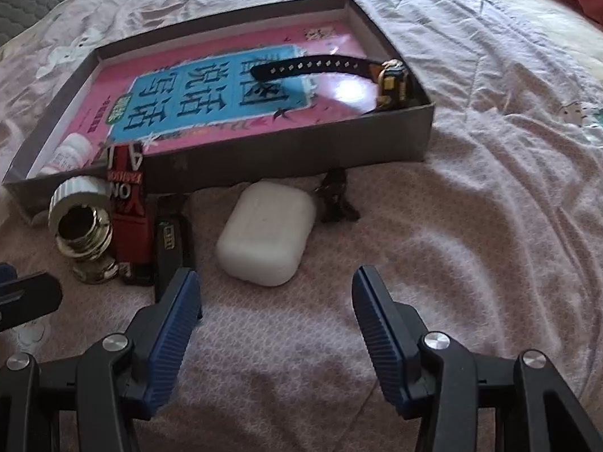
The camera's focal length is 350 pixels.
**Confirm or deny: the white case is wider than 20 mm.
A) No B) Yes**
B) Yes

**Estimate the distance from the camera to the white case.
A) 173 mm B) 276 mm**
A) 173 mm

